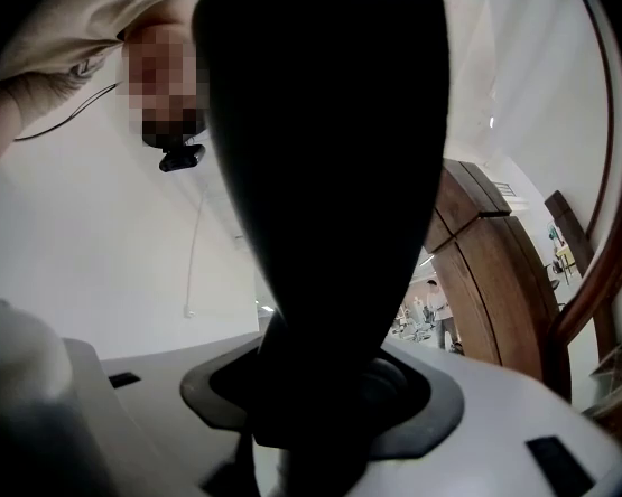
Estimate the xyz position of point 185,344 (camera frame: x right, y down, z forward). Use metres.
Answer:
(-0.929, 0.692, 0.989)

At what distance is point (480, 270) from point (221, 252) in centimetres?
230.8

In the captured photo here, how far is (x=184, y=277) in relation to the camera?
120.3cm

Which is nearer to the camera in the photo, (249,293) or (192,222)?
(192,222)

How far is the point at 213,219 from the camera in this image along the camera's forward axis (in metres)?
1.920

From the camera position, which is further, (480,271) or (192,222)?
(192,222)

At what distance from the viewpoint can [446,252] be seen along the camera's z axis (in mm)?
268

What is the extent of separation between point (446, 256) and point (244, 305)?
273.2 centimetres

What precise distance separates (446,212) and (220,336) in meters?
2.001

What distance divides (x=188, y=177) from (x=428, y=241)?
1.955 meters

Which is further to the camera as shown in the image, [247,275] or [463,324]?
[247,275]

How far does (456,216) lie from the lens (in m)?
0.236

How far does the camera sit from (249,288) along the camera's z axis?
114.80 inches

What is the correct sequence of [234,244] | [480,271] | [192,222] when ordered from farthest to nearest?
[234,244] > [192,222] > [480,271]

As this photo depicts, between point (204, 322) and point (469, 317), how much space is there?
175.3 centimetres

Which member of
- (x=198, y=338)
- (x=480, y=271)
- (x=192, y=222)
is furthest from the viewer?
(x=192, y=222)

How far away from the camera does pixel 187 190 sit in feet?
4.604

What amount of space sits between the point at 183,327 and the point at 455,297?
5.040 feet

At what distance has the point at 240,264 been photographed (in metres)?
2.672

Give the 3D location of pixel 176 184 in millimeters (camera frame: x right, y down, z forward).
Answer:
(-1174, -559, 1220)

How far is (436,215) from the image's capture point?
11.13 inches

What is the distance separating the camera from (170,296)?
3.258 ft

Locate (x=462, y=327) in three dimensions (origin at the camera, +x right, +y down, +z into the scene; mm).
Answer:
(285, 151, 232)
